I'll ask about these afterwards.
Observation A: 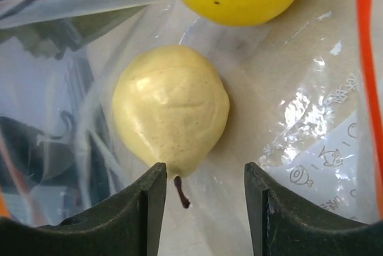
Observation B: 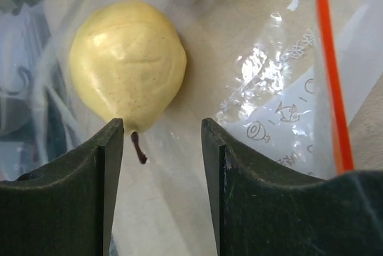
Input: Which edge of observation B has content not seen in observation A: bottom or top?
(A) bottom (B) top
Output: A
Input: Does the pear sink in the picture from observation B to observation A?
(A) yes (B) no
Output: A
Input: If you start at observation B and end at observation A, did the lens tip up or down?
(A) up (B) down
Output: A
